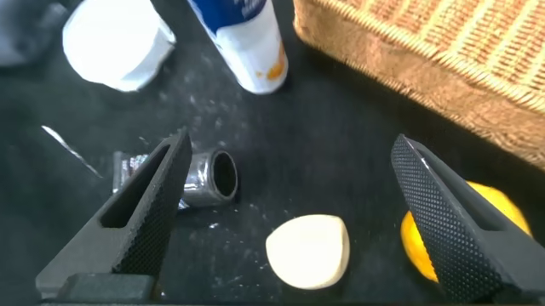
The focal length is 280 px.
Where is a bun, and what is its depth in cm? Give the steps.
Position in the image: (308, 249)
Endpoints: (266, 252), (349, 252)
Size in pixels = 349 - 266 = 83 px
Real size: about 6.1 cm
Distance from the camera = focal length * real size / size in pixels = 280 * 6.1 / 83 = 20.6 cm
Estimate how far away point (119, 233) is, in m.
0.076
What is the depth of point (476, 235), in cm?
7.6
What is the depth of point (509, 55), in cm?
22.4
